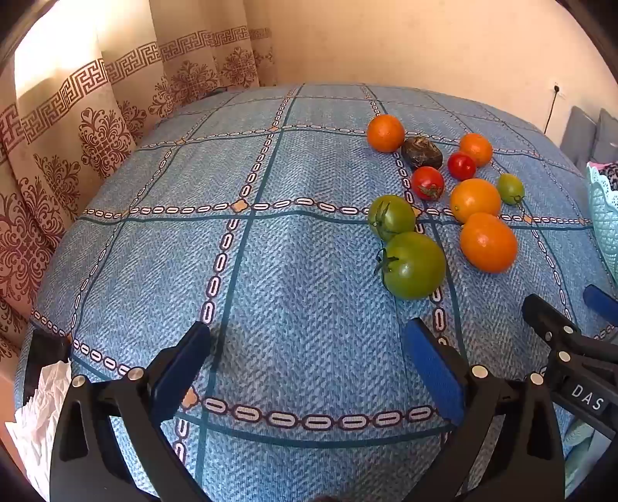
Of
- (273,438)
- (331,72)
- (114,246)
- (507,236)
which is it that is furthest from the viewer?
(331,72)

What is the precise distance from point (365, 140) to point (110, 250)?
0.873 ft

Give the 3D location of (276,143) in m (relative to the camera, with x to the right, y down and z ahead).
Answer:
(-0.030, -0.112, 0.219)

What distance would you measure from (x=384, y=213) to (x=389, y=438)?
11.6cm

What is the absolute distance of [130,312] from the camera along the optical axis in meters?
0.118

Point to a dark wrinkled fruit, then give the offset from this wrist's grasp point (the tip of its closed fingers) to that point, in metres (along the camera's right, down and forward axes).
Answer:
(422, 153), offset (0.101, -0.123, 0.045)

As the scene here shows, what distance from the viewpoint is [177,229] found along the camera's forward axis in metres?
0.159

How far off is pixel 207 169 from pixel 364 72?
100.6 cm

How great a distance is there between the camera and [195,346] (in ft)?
0.295

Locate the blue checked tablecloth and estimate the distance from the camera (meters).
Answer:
(301, 270), 0.132 meters

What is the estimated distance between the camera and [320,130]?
0.754ft

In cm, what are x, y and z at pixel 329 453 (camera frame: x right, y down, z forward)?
(1.0, 8.7, 7.6)

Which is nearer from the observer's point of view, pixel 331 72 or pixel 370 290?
pixel 370 290

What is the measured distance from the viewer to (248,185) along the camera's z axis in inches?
7.06

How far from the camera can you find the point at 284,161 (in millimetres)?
197

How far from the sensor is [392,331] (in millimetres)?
110

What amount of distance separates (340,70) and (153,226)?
1069 mm

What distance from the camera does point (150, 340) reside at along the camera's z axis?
0.353 feet

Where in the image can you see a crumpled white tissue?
(43, 417)

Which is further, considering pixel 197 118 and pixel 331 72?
pixel 331 72
